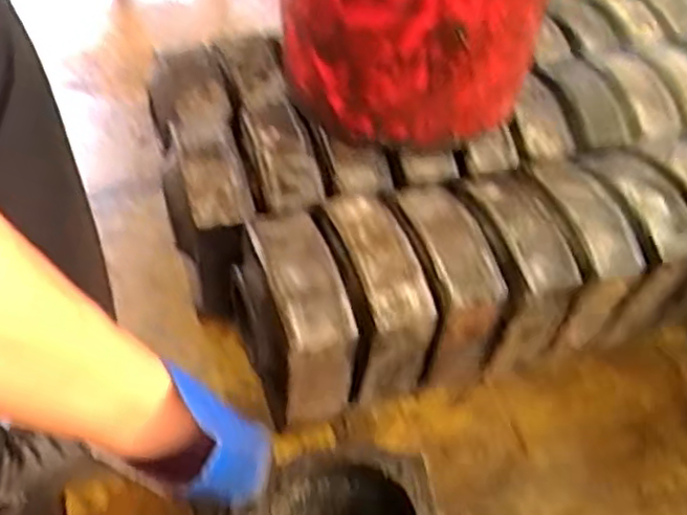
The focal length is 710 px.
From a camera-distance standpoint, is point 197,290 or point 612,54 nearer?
point 197,290

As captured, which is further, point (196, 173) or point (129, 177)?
point (129, 177)

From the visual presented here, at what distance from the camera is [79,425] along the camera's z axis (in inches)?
16.56

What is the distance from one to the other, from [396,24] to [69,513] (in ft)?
1.76

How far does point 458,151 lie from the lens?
0.75 metres

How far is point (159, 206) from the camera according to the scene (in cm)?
93.0

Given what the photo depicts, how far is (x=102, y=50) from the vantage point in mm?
1150

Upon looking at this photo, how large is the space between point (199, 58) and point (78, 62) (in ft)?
1.35

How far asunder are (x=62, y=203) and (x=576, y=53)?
2.348 feet

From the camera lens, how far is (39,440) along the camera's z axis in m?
0.60

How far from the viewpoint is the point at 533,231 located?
26.43 inches

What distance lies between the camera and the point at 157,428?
0.45m

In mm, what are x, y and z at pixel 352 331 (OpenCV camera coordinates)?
(8, 64, 610)

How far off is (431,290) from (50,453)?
36.1cm

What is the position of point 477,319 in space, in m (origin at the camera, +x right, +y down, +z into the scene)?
(0.127, 0.059, 0.669)

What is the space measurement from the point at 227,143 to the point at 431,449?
1.259 ft

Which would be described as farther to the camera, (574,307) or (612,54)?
(612,54)

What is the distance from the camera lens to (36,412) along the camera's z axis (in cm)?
39.9

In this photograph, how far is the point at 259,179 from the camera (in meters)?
0.74

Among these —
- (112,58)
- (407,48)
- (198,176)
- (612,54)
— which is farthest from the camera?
(112,58)

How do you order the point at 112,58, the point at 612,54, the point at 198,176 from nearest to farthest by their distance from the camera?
the point at 198,176 → the point at 612,54 → the point at 112,58

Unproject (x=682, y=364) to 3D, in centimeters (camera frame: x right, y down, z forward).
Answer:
(38.8, 12.3, 80.8)

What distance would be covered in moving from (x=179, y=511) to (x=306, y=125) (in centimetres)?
41.2
